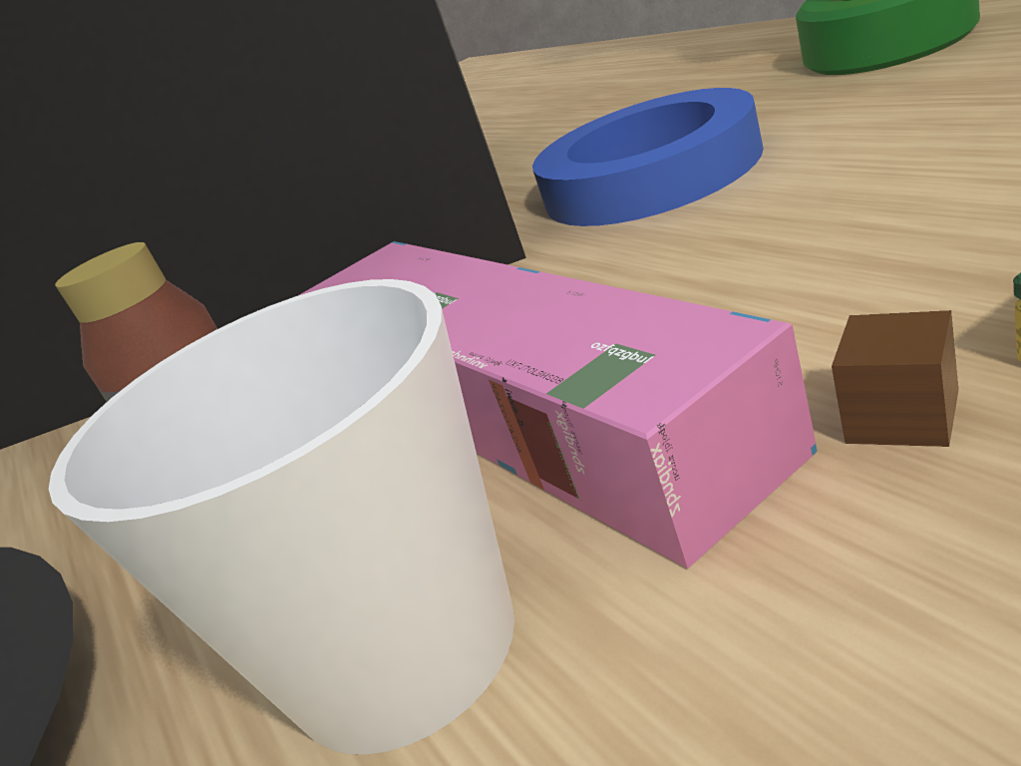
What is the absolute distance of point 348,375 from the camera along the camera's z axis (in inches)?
8.09

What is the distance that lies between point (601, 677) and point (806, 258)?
0.613 feet

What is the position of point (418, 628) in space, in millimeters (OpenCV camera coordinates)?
(-18, 48, 164)

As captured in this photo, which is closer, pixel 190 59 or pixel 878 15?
pixel 190 59

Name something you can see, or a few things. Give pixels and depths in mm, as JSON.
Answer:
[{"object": "cube", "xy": [897, 379], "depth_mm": 196}, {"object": "box", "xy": [617, 394], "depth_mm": 194}]

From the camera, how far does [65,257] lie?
1.231 ft

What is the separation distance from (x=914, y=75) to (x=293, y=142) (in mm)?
312

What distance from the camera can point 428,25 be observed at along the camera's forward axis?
0.345m

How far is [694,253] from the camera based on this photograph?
33.8cm

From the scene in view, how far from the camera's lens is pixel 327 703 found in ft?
0.551

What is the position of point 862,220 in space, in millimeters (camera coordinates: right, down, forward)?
(131, -60, 313)

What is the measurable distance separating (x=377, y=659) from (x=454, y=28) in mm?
3517

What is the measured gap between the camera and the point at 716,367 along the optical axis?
0.189 meters

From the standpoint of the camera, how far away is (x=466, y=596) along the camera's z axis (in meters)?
0.172

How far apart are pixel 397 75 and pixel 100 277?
156 mm

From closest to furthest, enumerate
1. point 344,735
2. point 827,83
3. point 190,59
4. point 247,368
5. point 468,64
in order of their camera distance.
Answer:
point 344,735, point 247,368, point 190,59, point 827,83, point 468,64

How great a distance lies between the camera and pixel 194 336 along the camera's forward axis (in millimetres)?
276

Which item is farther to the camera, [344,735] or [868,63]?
[868,63]
